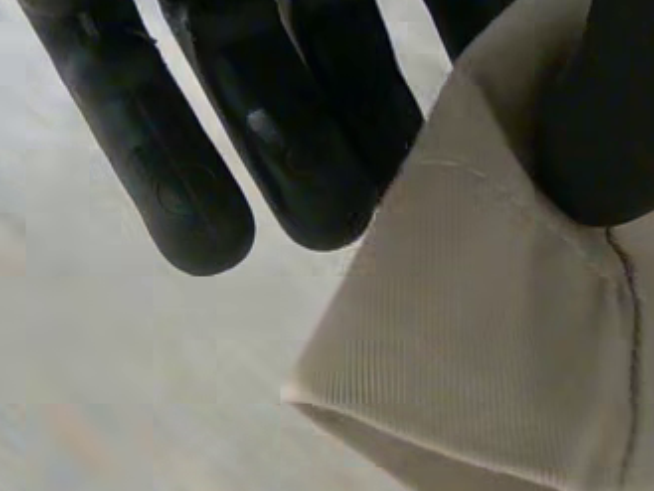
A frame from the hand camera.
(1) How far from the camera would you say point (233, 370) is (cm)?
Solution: 57
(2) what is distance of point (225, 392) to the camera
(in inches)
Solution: 22
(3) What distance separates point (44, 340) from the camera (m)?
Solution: 0.61
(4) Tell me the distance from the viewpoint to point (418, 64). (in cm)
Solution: 62
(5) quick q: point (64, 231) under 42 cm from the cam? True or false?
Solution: False.
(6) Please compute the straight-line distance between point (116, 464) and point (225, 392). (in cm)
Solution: 9
